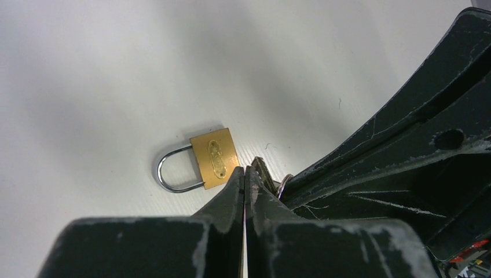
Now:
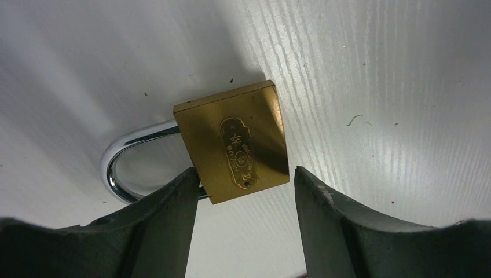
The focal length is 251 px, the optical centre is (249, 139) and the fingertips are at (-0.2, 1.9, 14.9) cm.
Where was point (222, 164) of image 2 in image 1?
[210, 164]
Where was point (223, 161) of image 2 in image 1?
[210, 162]
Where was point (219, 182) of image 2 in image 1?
[209, 174]
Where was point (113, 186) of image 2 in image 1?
[162, 182]
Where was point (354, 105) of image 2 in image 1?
[265, 138]
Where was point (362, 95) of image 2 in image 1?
[267, 134]
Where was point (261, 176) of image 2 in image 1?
[227, 170]
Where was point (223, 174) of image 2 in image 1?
[211, 169]
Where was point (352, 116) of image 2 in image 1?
[266, 144]
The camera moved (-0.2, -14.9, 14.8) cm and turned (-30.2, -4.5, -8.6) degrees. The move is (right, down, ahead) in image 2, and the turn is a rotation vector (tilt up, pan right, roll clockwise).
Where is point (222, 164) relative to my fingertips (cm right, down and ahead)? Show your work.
In image 1: (210, 164)
Lens distortion: small
With the camera's turn undone = (210, 164) rotated by (30.2, 4.5, 8.6) degrees = (235, 20)
Disparity in y = 20 - 164 = -144 px
Pixels from centre = 20 - 139 = -119 px
Depth = (focal length * move down - pixels from centre * move ahead) / disparity = (251 * (-14.9) - (-119) * 14.8) / (-144) = (-3739.9 - (-1761.2)) / (-144) = -1978.7 / (-144) = 13.7 cm
Right of the camera = (x - centre x) * depth / focal length = (222 - 249) * 13.7 / 251 = -1.5 cm
Down from the camera = (y - centre y) * depth / focal length = (164 - 139) * 13.7 / 251 = 1.4 cm
From the fingertips = (right, down, depth) - fingertips = (-1.5, 1.4, 13.7) - (-0.2, 1.9, 14.9) = (-1.3, -0.5, -1.2) cm
If I closed now, would that point be between the fingertips? maybe
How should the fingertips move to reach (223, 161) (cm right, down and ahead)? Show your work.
In image 1: (210, 162)
Lens distortion: small
With the camera's turn undone = (210, 162) rotated by (30.2, 4.5, 8.6) degrees = (235, 18)
Disparity in y = 18 - 161 = -143 px
Pixels from centre = 18 - 139 = -121 px
Depth = (focal length * move down - pixels from centre * move ahead) / disparity = (251 * (-14.9) - (-121) * 14.8) / (-143) = (-3739.9 - (-1790.8)) / (-143) = -1949.1 / (-143) = 13.6 cm
Right of the camera = (x - centre x) * depth / focal length = (223 - 249) * 13.6 / 251 = -1.4 cm
Down from the camera = (y - centre y) * depth / focal length = (161 - 139) * 13.6 / 251 = 1.2 cm
From the fingertips = (right, down, depth) - fingertips = (-1.4, 1.2, 13.6) - (-0.2, 1.9, 14.9) = (-1.2, -0.7, -1.3) cm
If I closed now, would that point be between the fingertips? maybe
